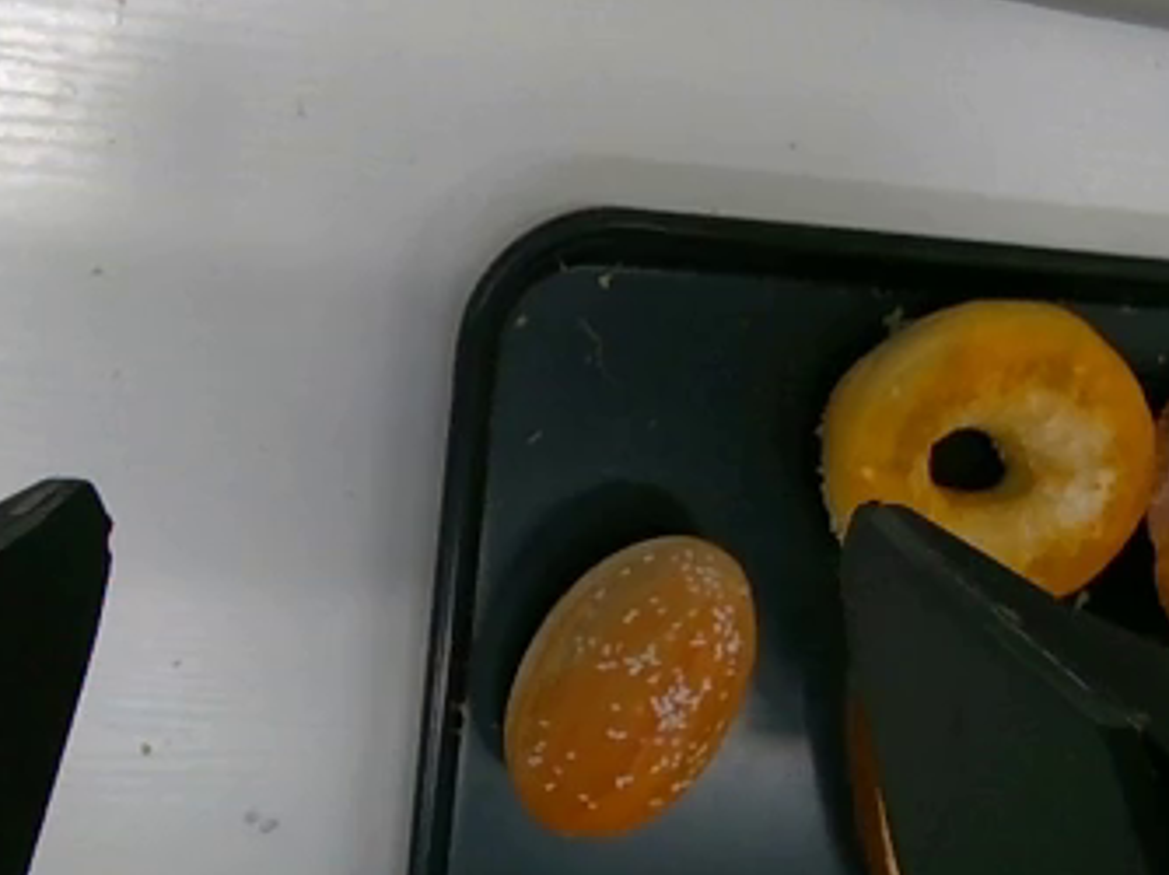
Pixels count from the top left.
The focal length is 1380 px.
Compute the real length of the bun at x=631, y=680. -> approx. 84mm
How wide do my fingers need to spread to hold the bun at x=631, y=680? -> approx. 55mm
I'd like the distance from the camera to the donut at x=985, y=439. -> approx. 378mm
What is the direct line distance between the donut at x=985, y=439 and the bun at x=631, y=680? -> approx. 122mm
